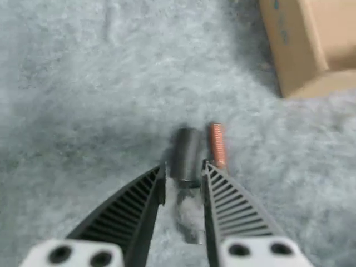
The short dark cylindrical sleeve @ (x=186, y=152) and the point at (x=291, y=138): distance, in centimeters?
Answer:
Approximately 7.5 centimeters.
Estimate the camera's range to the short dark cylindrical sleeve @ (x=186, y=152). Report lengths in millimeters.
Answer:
Approximately 166 millimeters.
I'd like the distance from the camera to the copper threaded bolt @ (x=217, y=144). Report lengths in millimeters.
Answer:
Approximately 172 millimeters.
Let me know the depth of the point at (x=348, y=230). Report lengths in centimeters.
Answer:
Approximately 16.3 centimeters.
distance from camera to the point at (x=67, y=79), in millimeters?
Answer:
Approximately 194 millimeters.
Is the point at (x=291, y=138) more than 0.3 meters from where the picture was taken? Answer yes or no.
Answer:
No.
